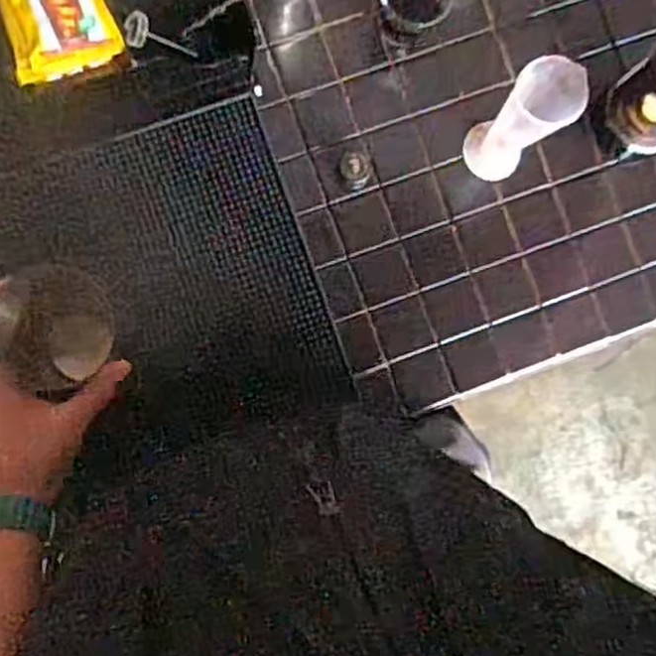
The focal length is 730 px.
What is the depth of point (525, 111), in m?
0.581
